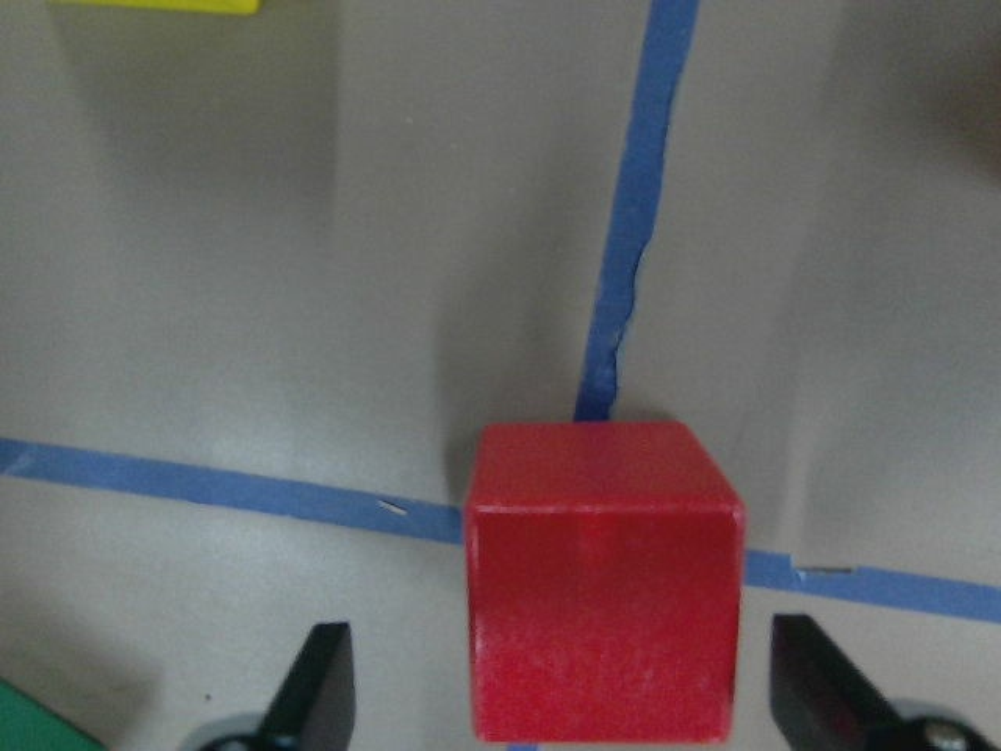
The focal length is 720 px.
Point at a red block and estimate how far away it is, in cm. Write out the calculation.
Pixel: (606, 524)
Opposite edges: (470, 582), (740, 582)
Size in pixels = 740 − 470 = 270 px
Physical size ≈ 4.7 cm
Distance = focal length × physical size ÷ size in pixels = 720 × 4.7 ÷ 270 = 12.5 cm
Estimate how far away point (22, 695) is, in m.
0.19
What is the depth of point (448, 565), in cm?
18.1
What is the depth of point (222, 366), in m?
0.17
